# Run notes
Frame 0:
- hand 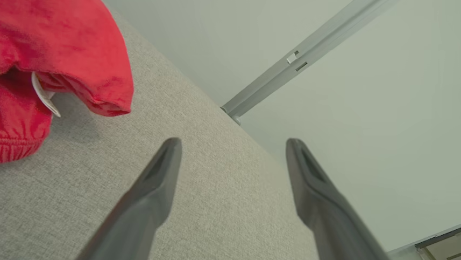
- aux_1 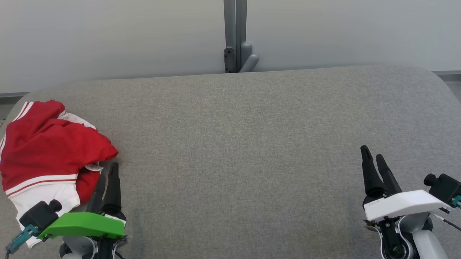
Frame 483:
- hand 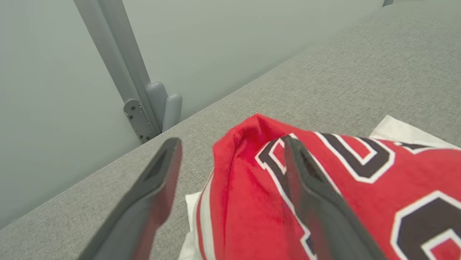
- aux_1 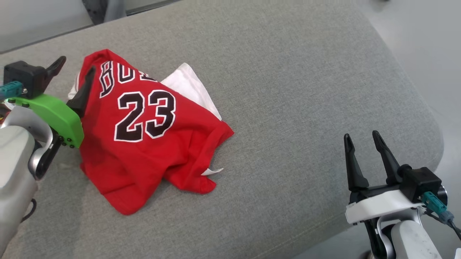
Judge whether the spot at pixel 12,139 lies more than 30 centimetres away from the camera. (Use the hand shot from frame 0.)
no

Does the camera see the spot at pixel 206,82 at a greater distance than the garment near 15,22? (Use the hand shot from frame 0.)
yes

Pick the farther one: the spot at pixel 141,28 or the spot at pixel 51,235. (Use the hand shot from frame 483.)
the spot at pixel 141,28

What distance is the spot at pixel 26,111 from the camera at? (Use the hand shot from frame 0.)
approx. 15.0 centimetres

